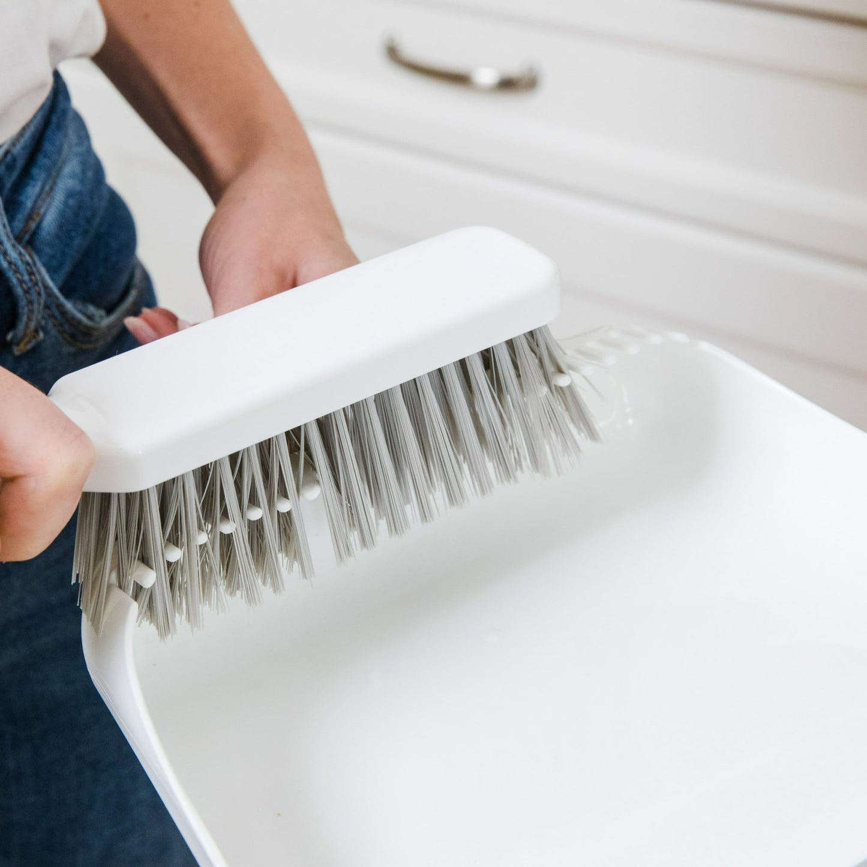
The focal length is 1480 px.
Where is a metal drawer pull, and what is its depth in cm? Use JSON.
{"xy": [467, 76], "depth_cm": 98.1}
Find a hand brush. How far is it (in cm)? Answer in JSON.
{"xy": [319, 422], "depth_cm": 49.2}
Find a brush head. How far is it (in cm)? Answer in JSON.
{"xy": [303, 356], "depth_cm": 45.0}
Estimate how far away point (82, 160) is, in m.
0.568
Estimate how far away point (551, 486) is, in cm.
52.8
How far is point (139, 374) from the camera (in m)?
0.445
